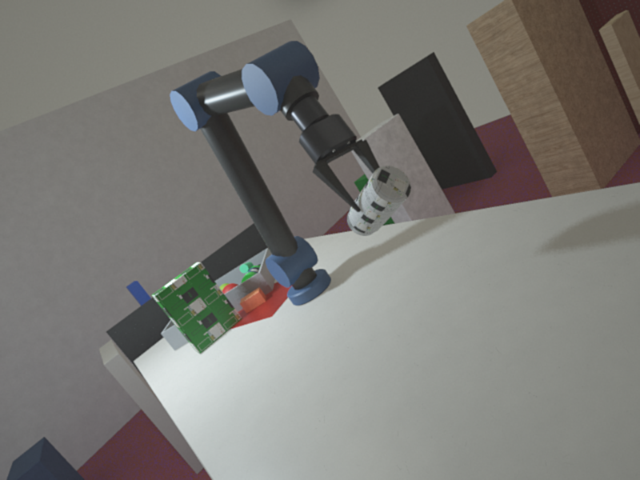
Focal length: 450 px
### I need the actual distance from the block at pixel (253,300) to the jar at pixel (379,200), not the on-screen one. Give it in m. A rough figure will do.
That's roughly 0.8m.

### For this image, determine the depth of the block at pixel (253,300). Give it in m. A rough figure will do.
Estimated at 1.4m.

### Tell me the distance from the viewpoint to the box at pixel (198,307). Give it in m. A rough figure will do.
1.3m, roughly.

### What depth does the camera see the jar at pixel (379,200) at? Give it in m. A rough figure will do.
Depth: 0.7m.

